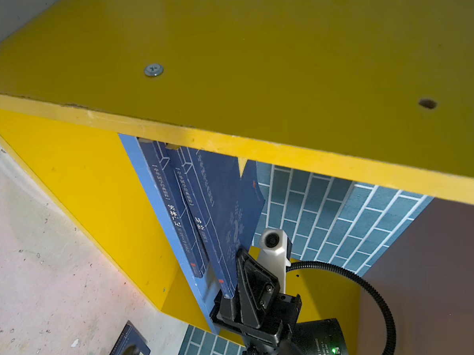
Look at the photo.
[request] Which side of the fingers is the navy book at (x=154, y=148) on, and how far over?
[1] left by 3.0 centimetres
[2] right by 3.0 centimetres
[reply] 1
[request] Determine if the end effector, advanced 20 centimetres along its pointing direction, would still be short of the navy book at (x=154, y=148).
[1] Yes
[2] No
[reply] 2
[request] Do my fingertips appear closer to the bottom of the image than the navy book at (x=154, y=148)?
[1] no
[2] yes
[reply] 2
